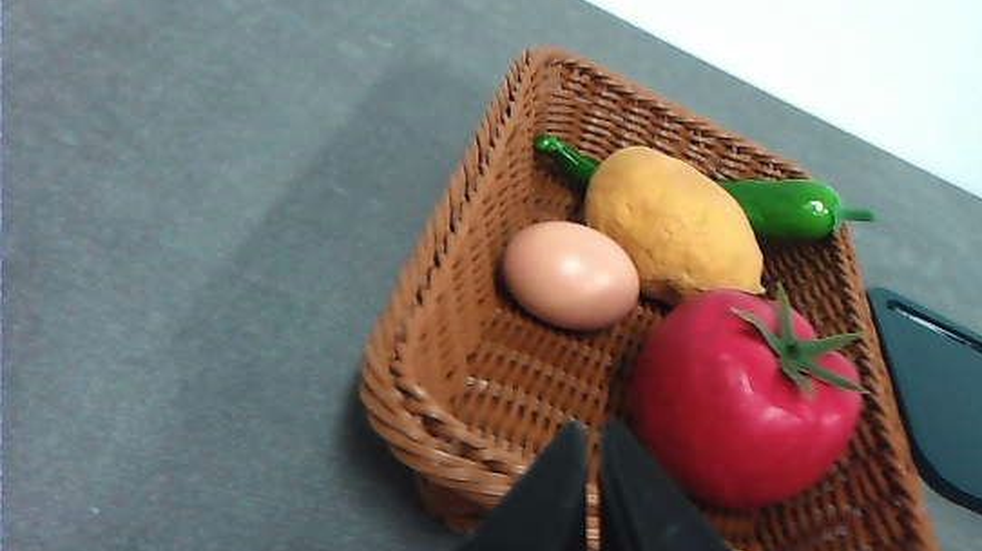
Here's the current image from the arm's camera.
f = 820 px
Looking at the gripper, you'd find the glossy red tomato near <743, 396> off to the right in this shot.
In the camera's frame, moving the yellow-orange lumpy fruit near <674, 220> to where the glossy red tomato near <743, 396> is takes 1.4 centimetres right, 6.1 centimetres down and 8.7 centimetres back.
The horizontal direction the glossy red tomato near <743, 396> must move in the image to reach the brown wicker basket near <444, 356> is left.
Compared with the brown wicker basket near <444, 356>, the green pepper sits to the right in the photo.
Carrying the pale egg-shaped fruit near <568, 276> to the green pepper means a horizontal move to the right in the frame.
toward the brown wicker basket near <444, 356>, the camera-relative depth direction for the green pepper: closer
